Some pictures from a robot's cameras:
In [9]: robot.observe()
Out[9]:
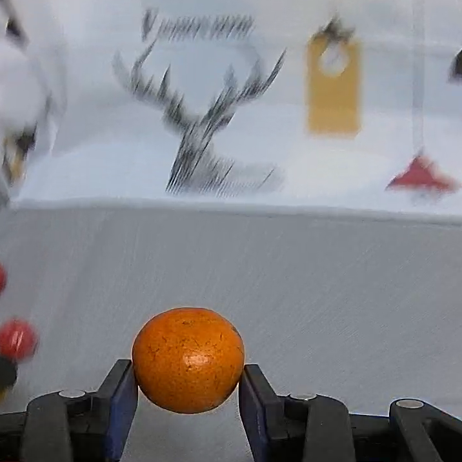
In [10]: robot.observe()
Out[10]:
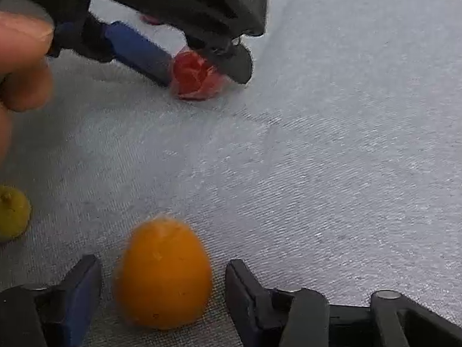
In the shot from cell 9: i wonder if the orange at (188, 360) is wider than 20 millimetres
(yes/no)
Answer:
yes
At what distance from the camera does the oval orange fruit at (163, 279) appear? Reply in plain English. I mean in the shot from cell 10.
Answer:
131 millimetres.
